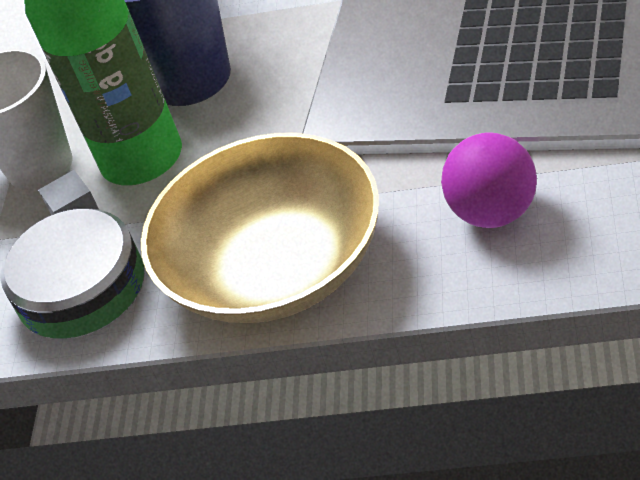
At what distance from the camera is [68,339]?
877 mm

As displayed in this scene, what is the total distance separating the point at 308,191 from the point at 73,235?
150 mm

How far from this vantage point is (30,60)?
958 mm

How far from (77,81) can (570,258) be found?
32.5cm

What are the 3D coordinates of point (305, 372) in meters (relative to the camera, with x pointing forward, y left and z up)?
(0.849, 0.009, -0.079)

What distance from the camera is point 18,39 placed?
1.108 m

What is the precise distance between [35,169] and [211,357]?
212mm

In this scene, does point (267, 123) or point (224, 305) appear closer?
point (224, 305)

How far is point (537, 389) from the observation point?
1.533m

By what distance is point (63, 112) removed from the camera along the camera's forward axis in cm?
103.2

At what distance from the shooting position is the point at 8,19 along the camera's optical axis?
1.130 m

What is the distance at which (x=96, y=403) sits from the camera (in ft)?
5.451

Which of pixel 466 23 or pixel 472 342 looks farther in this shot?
pixel 466 23

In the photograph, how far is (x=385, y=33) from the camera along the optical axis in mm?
990

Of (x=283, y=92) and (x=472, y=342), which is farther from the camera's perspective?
(x=283, y=92)

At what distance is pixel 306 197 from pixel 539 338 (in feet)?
0.584

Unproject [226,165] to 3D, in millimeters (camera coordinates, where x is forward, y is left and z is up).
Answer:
(903, 59, 47)
